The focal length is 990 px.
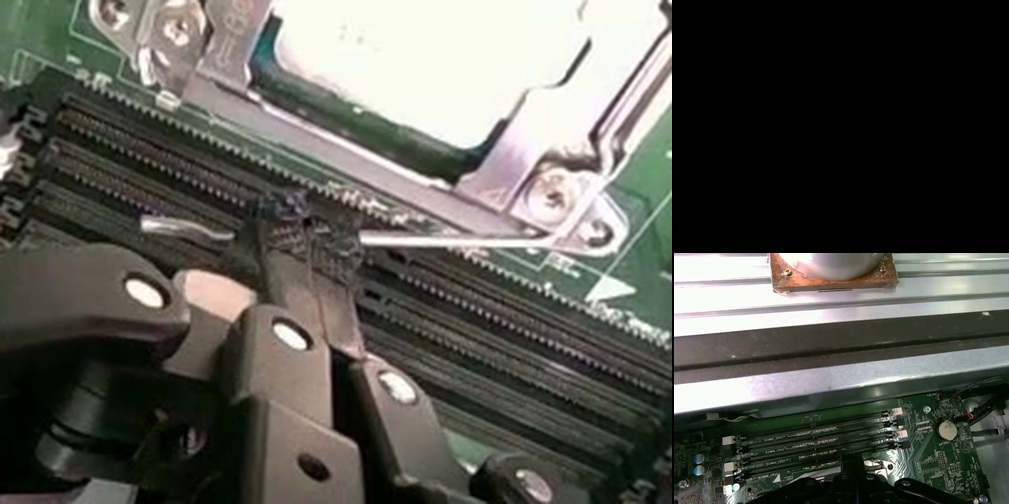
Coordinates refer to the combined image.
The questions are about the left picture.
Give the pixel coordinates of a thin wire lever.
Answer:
(483, 243)

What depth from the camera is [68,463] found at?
10.4 cm

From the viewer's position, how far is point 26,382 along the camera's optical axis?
9.8cm

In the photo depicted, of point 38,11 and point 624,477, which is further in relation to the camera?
point 624,477

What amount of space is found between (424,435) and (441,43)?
6.8 cm

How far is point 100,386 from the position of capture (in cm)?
10.3

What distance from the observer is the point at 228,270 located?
0.149m

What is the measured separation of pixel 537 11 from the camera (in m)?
0.156

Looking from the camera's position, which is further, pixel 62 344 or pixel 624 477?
pixel 624 477

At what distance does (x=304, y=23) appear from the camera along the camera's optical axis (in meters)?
0.161

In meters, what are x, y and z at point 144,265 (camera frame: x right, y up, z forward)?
(-0.023, -0.002, 0.116)

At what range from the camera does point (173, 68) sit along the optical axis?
0.173 m

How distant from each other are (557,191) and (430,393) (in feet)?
0.178

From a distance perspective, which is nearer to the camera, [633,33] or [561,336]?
[633,33]

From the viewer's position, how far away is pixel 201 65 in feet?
0.550

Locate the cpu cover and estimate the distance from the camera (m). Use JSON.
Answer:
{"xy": [409, 144], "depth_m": 0.173}

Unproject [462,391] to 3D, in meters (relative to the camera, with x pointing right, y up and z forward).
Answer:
(0.026, -0.029, 0.205)

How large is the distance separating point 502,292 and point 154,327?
0.325 ft

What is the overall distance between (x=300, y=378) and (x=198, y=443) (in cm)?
1.4
